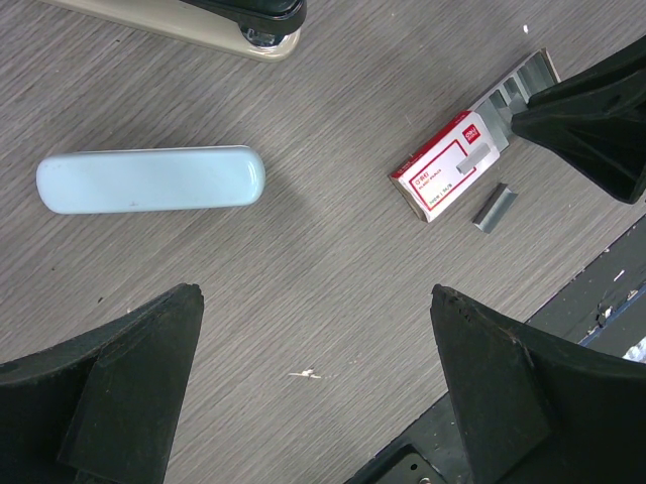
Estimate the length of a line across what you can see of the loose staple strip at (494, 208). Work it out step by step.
Actual size ≈ 3.5 cm
Opposite edges: (480, 229), (508, 188)
Size in pixels = √((508 - 480)² + (229 - 188)²) = 50 px
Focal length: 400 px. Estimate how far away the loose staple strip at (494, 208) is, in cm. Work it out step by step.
Distance from the camera = focal length × actual size / size in pixels = 400 × 3.5 / 50 = 28.0 cm
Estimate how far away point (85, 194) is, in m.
0.182
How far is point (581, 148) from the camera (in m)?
0.213
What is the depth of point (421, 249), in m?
0.282
